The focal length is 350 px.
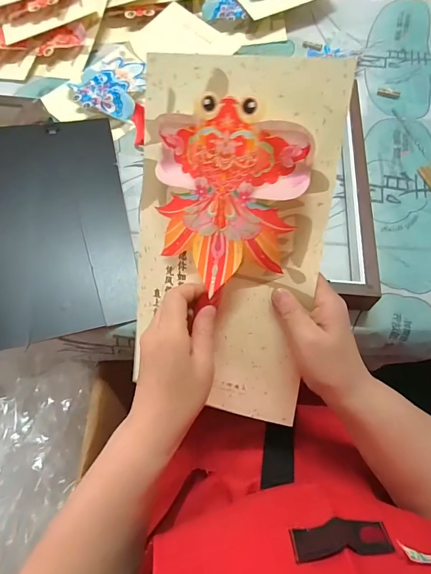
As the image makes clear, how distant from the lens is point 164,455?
0.925ft

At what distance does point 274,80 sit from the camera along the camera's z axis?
0.855 ft

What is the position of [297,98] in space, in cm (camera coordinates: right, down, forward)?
(6.5, -15.0, 26.1)

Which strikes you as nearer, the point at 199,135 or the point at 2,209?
the point at 199,135

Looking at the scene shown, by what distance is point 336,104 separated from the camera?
0.829 feet

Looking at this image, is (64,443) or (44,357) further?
(44,357)

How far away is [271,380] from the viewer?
34.5 centimetres

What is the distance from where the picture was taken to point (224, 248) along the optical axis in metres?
0.30

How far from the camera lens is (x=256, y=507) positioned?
30.0 centimetres

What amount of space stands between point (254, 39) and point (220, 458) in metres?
0.68

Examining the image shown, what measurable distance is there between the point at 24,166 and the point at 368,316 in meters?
0.49

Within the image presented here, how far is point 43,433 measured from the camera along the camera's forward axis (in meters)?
0.44

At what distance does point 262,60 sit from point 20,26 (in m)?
0.62

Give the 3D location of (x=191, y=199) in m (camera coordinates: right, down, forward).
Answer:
(-0.020, -0.076, 0.295)

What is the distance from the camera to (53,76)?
614mm

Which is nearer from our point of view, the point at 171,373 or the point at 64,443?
the point at 171,373

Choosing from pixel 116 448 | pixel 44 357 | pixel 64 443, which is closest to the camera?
pixel 116 448

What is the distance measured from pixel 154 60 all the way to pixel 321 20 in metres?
0.53

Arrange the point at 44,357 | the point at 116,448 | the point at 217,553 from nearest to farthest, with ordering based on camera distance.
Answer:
the point at 217,553, the point at 116,448, the point at 44,357

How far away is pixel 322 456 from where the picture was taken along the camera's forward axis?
0.40 m

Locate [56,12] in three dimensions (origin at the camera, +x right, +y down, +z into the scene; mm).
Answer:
(-293, -508, 609)

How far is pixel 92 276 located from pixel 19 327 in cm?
9.3

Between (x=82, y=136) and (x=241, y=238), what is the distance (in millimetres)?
352
